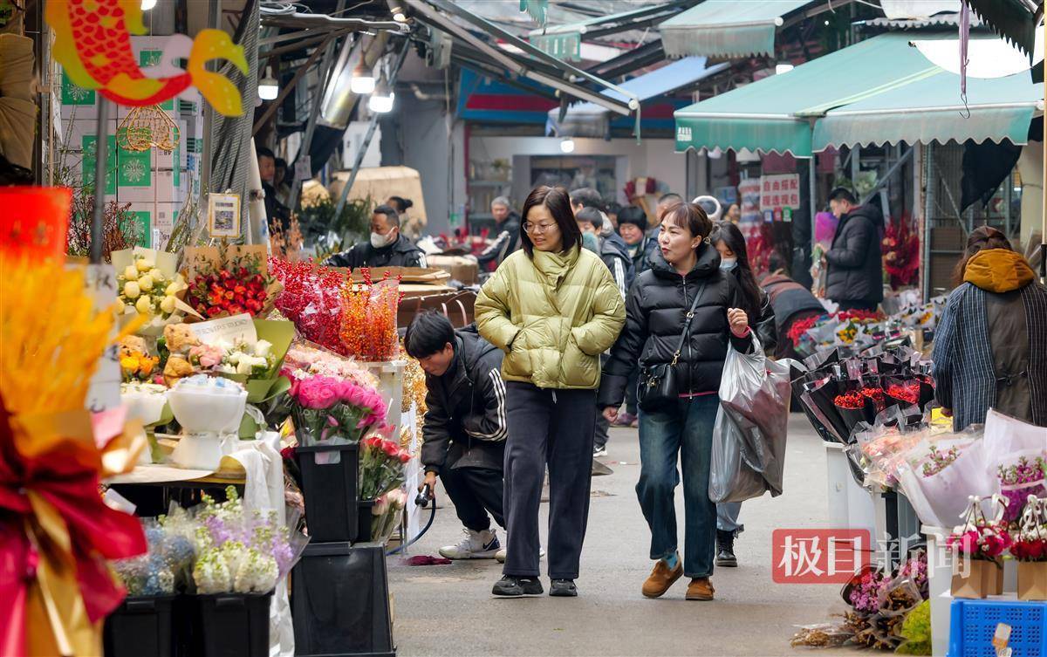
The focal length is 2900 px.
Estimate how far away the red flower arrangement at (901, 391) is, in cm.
1479.7
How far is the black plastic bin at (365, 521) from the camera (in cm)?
1216.4
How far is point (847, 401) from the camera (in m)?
14.72
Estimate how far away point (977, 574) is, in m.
10.88
